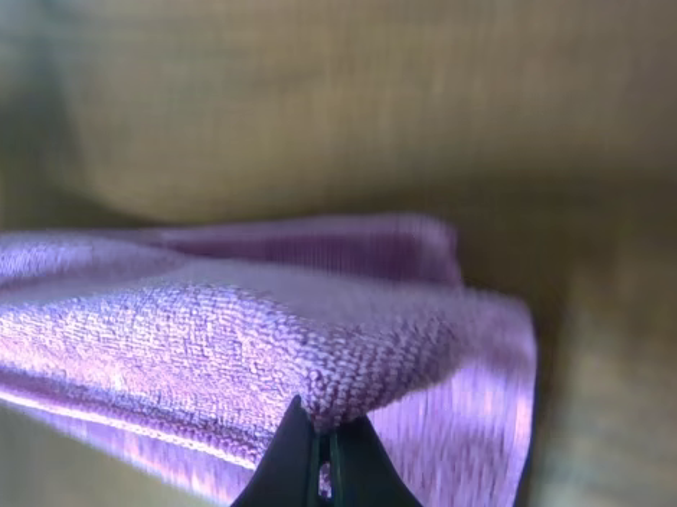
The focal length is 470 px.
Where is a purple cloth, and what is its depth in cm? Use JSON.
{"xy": [151, 333], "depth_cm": 16.3}
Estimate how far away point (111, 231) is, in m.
0.237
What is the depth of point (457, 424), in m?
0.142
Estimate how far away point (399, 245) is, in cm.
15.4
